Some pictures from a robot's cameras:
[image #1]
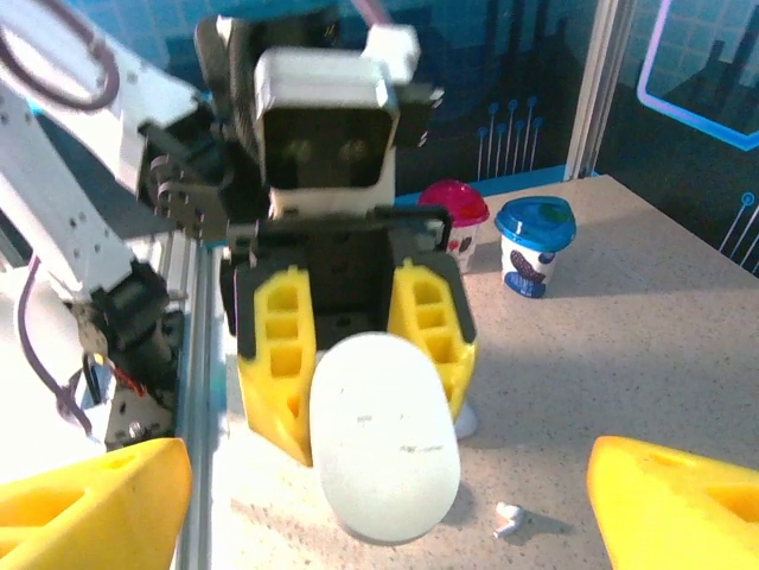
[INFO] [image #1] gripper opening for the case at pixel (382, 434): 4 cm
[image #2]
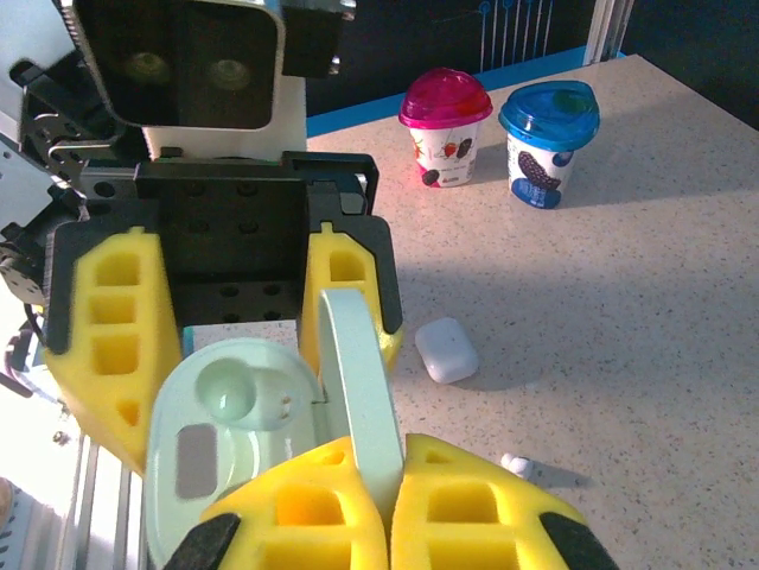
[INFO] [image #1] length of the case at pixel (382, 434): 6 cm
